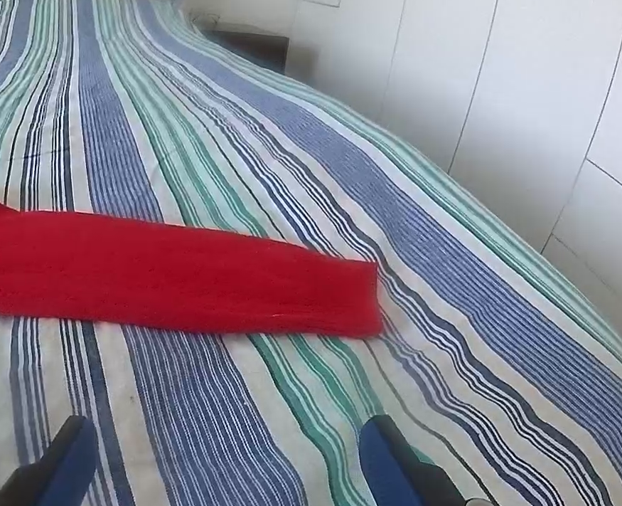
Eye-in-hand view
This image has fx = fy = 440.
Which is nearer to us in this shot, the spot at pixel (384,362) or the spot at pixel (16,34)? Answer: The spot at pixel (384,362).
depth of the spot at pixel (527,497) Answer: 0.154 metres.
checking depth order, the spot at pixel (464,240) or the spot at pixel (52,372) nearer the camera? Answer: The spot at pixel (52,372).
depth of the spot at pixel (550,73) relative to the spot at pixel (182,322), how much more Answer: 0.684 metres.
